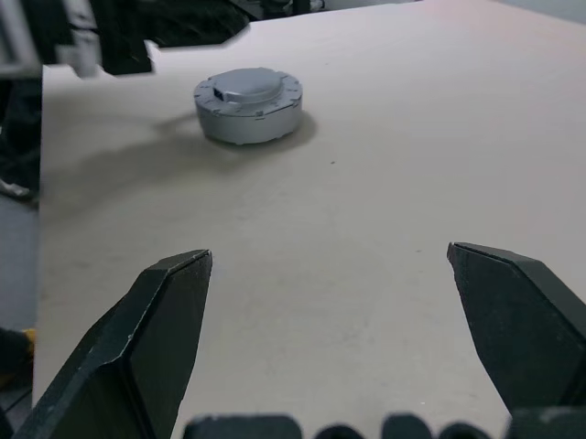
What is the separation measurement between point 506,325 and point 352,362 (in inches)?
4.11

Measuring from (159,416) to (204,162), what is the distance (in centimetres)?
24.8

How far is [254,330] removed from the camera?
183mm

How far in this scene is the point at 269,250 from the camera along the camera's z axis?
22.4 cm

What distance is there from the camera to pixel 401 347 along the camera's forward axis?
175 millimetres

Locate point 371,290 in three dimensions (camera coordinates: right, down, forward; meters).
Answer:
(0.046, 0.040, 0.201)

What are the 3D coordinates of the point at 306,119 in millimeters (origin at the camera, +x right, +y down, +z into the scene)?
(17, -97, 347)

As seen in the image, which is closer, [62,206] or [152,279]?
[152,279]

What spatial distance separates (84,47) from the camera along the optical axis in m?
0.213

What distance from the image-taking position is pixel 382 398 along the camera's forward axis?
0.157 m

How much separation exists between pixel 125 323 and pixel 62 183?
26.4 cm

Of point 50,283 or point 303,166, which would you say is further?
point 303,166

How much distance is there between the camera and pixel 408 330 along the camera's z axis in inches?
7.18

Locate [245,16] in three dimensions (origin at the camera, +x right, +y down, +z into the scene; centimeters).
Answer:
(-3.4, -16.0, 28.1)

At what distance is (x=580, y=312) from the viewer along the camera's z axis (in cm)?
6.4

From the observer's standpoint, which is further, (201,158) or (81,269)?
(201,158)

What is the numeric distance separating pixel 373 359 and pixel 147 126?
28.9 cm

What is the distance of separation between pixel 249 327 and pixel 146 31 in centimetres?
19.6

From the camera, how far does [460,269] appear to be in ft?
0.318

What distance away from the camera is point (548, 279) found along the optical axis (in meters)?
0.072

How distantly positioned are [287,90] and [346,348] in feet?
0.768

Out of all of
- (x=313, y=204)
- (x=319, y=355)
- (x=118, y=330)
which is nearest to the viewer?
(x=118, y=330)

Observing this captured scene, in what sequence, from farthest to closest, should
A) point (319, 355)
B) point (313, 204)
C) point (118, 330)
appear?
point (313, 204), point (319, 355), point (118, 330)
